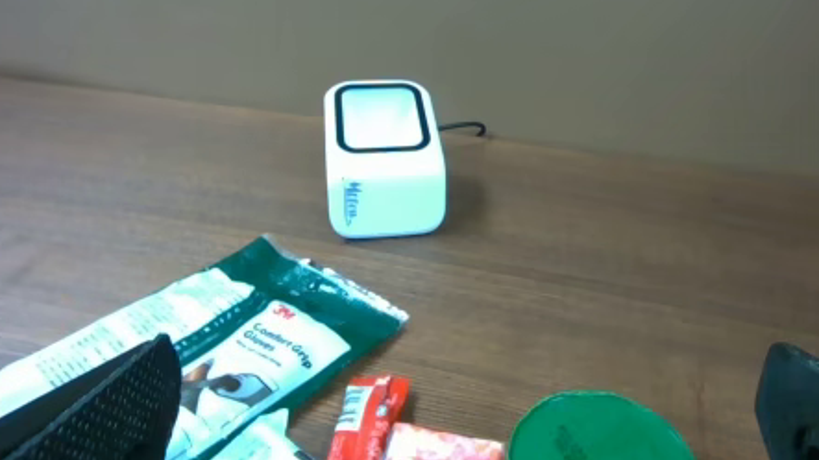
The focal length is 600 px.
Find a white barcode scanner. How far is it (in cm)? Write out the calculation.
Location: (387, 165)
Edges: (325, 161), (442, 155)
Size in pixels = √((442 - 325)² + (161 - 155)²) = 117 px
Physical size ≈ 8.7 cm
Depth = focal length · physical size / size in pixels = 600 · 8.7 / 117 = 44.6 cm
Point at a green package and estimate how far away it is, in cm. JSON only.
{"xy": [267, 320], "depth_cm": 35.6}
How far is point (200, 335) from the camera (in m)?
0.341
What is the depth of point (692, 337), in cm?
37.9
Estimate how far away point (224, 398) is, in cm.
29.7
